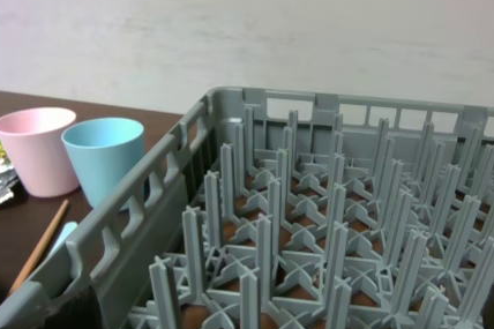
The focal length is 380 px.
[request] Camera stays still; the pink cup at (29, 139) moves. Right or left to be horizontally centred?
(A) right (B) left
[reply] A
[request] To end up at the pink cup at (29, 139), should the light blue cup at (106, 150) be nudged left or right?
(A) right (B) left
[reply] B
